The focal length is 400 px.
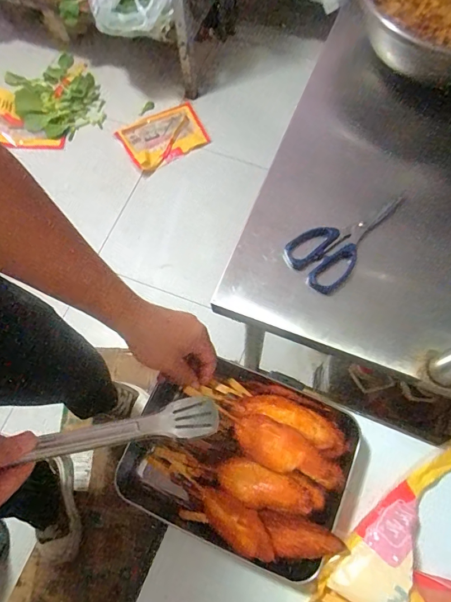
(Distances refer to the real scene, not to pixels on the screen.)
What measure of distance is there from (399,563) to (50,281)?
468 millimetres

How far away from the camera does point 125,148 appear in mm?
1570

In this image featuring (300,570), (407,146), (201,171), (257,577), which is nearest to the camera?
(300,570)

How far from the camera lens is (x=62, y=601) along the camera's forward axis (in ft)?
3.37

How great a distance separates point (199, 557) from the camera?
48.0 centimetres

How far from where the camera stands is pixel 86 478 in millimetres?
1137

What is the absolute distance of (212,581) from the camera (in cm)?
47.3

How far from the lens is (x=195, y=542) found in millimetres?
483

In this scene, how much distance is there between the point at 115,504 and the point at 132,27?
1529mm

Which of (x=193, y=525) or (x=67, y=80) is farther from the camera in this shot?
(x=67, y=80)

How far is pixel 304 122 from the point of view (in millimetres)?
794

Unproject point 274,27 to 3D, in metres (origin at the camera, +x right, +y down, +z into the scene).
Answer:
(0.231, -1.263, 1.912)

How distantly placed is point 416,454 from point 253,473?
0.726 feet

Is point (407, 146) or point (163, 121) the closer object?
point (407, 146)

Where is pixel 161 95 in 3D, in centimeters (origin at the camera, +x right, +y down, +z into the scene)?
(-26.1, -83.3, 167.8)

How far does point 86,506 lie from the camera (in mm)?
1109

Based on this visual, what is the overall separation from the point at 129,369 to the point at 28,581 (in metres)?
0.60

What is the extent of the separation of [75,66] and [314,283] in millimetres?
1818

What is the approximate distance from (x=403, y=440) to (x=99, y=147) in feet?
5.03

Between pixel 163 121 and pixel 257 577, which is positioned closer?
pixel 257 577

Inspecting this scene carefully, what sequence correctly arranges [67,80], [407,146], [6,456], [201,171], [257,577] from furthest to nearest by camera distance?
[67,80]
[201,171]
[407,146]
[257,577]
[6,456]

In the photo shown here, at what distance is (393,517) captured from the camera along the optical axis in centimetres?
45.0

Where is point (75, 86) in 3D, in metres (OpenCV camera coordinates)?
(-0.617, -0.873, 1.696)
